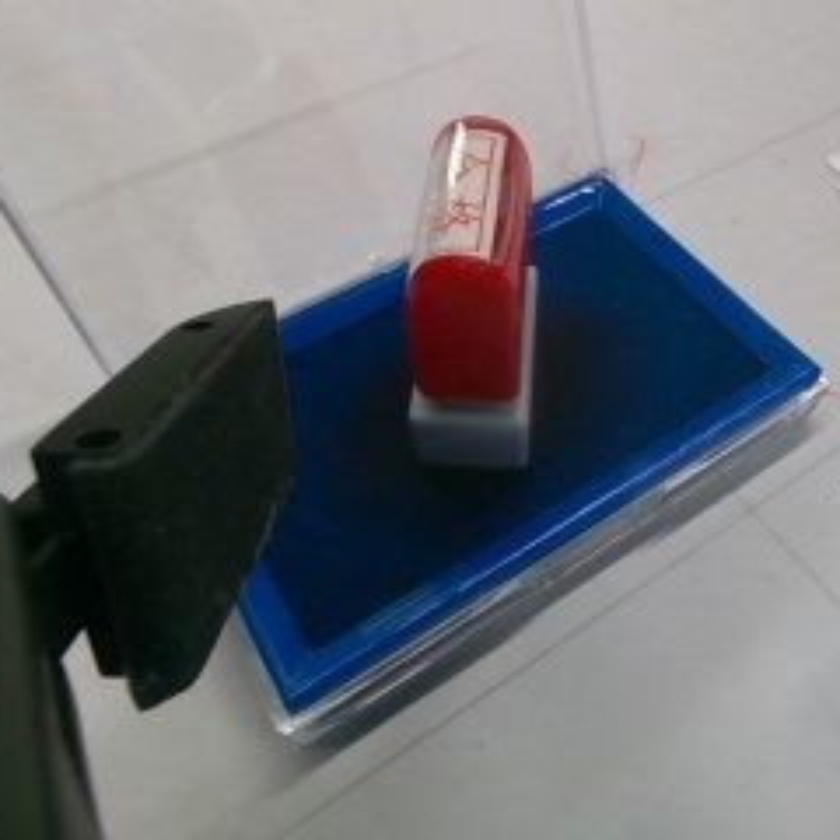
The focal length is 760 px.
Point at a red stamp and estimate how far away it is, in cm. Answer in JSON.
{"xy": [470, 288], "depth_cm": 12.7}
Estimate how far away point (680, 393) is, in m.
0.17
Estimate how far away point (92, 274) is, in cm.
17.5
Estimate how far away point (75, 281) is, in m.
0.17
